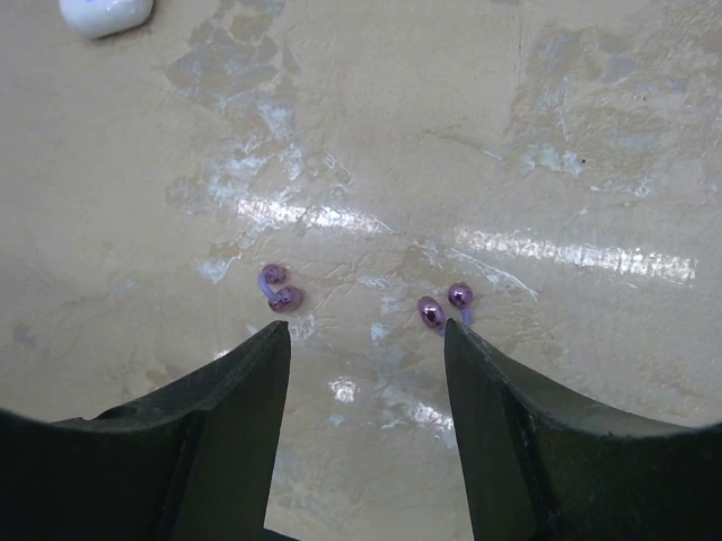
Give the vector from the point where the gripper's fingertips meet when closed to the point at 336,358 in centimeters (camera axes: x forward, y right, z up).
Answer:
(9.8, -1.7, -2.8)

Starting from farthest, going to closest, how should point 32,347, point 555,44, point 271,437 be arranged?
point 32,347, point 555,44, point 271,437

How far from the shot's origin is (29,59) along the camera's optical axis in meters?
0.33

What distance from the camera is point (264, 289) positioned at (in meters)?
0.23

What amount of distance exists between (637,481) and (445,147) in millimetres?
214

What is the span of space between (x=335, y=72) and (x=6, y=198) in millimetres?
267

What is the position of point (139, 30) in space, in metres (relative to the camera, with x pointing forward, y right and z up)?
(0.304, -0.160, 0.171)

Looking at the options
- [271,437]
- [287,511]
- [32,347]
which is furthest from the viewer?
[32,347]

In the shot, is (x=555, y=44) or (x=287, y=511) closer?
(x=555, y=44)

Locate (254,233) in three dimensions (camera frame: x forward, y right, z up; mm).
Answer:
(268, -70, 26)

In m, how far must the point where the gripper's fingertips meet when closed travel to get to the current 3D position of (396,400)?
0.10

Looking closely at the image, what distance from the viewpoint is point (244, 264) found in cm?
26.8

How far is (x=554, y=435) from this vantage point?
2.42 inches

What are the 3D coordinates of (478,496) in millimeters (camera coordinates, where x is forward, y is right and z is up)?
(102, 25, -51)

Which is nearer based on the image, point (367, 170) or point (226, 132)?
point (367, 170)

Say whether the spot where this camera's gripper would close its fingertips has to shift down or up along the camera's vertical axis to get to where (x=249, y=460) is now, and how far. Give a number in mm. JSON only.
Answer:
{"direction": "down", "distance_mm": 23}

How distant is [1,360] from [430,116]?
1.119 ft

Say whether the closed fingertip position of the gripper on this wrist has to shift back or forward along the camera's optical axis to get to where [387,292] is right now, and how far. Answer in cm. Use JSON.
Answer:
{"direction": "forward", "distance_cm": 9.3}

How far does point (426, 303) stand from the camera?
222 millimetres

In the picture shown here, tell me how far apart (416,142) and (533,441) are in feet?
0.66

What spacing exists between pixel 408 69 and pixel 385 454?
0.21 meters

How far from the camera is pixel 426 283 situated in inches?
9.34

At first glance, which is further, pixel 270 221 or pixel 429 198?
pixel 270 221

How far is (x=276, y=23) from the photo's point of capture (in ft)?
0.90

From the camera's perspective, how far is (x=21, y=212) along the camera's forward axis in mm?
322

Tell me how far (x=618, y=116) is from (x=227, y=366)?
218 mm

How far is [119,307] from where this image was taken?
0.29 metres
